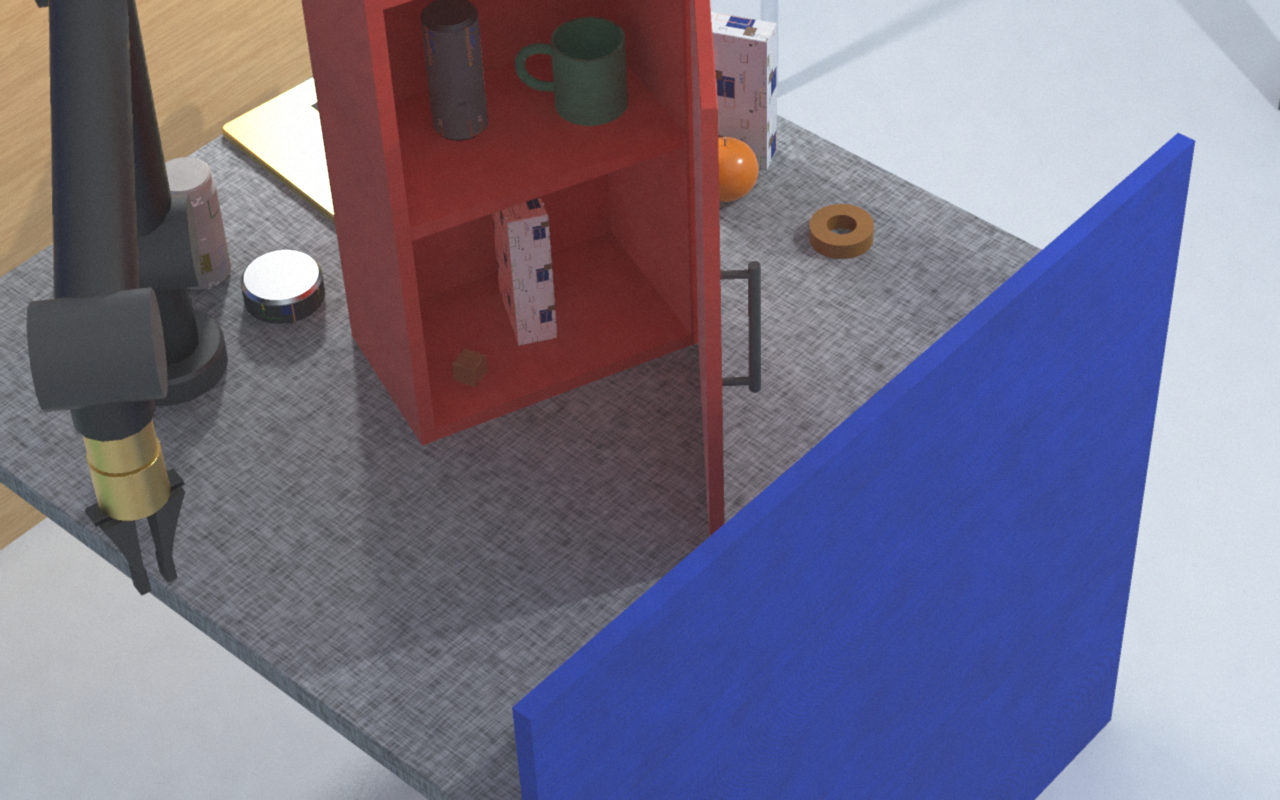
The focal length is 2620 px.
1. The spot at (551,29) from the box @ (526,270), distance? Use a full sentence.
A string stretched from the spot at (551,29) to the box @ (526,270) would measure 0.8 ft.
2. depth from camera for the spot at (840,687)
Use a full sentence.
Judging by eye, the spot at (840,687) is 8.2 ft from the camera.
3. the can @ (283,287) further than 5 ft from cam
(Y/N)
Y.
